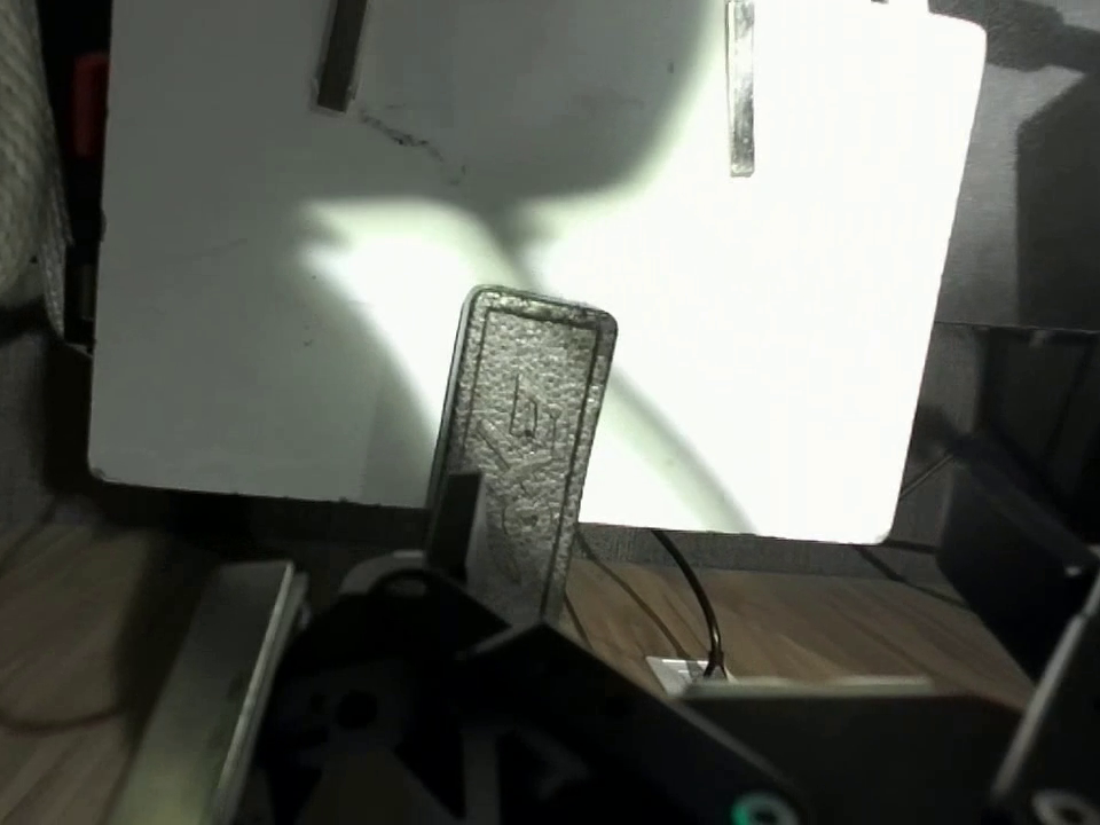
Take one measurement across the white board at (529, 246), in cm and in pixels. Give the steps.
Real size ≈ 29.4 cm
Edges: (105, 213), (939, 279)
Apparent size = sqrt((939 - 105)^2 + (279 - 213)^2) = 837 px
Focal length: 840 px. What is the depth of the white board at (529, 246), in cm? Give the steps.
Depth = focal length * real size / apparent size = 840 * 29.4 / 837 = 29.5 cm
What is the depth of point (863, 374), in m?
0.315
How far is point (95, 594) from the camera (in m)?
0.886
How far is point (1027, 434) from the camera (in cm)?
135.0
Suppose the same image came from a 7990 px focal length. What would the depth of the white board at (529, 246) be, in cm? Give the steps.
Depth = focal length * real size / apparent size = 7990 * 29.4 / 837 = 280.7 cm
